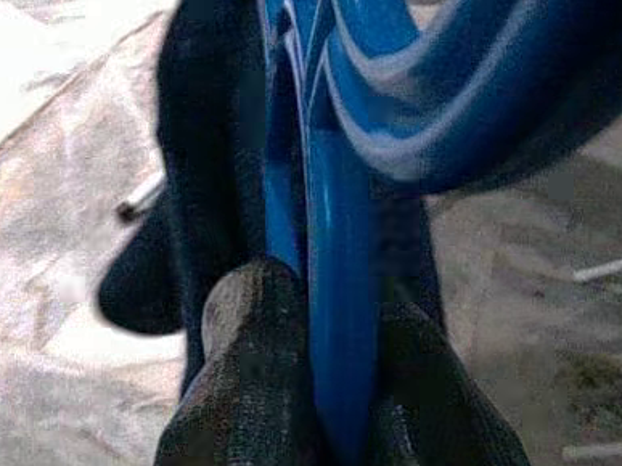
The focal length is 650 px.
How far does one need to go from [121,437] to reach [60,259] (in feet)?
0.971

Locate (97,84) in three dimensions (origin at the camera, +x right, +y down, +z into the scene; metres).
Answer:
(-0.399, -0.277, 1.203)

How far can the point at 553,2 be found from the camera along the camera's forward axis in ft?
0.156

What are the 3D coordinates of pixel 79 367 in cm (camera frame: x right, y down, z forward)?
(-32.4, 18.6, 88.4)

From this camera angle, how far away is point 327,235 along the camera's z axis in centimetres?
6.5

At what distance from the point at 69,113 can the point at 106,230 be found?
0.264 metres

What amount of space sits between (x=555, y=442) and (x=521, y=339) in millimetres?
177

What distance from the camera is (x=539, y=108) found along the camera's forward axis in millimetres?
50

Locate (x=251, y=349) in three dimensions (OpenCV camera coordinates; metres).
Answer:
(-0.006, 0.012, 0.066)

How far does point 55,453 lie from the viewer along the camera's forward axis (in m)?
0.812

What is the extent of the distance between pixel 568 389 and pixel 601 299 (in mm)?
222

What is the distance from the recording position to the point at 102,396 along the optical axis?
86.9 centimetres

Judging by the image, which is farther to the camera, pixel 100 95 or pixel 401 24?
pixel 100 95

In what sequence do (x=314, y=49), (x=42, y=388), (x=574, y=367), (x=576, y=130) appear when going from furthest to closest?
(x=574, y=367) → (x=42, y=388) → (x=314, y=49) → (x=576, y=130)

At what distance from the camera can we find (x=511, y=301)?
1157 millimetres

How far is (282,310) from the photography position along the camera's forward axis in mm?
73

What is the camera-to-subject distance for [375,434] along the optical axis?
0.062m

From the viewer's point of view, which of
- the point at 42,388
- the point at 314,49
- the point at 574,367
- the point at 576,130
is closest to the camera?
the point at 576,130

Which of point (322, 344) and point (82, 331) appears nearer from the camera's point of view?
point (322, 344)

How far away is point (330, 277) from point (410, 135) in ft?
0.051

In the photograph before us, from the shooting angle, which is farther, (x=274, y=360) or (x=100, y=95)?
(x=100, y=95)

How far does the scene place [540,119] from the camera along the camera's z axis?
50 millimetres
